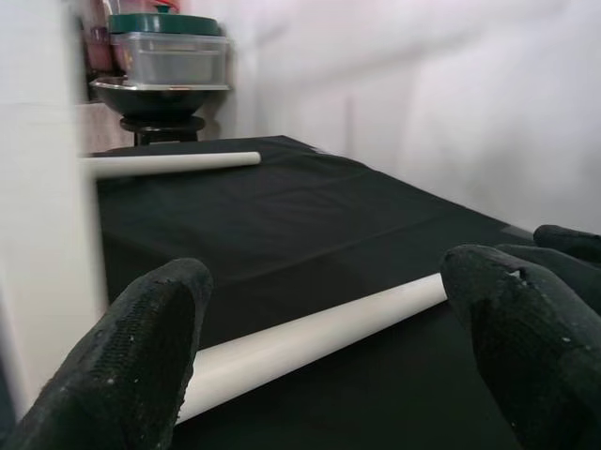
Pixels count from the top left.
Prompt: From where this photo was taken, how far away is the point at 80,346? In centimetres, please. Round it.
Response: That's 6 cm.

Prompt: What's the front-to-back distance from the point at 171,276 to the point at 117,241, relative to the camera? In centimetres, please. Round it.
Response: I'd say 40 cm.

Prompt: Tell me how far into the scene the point at 253,262 sits, measured from the camera. In centimetres, please. Round it.
Response: Looks like 47 cm.

Prompt: What distance separates the point at 377,305 from the camera? In centimetres, please. Round it.
Response: That's 36 cm.

Prompt: In terms of distance to the camera, which is greater: the point at 158,70 or the point at 538,272?
Response: The point at 158,70, by depth.

Prompt: Could you work out the distance between the point at 117,241 and the point at 538,272? In centimetres, please. Round it.
Response: About 50 cm apart.

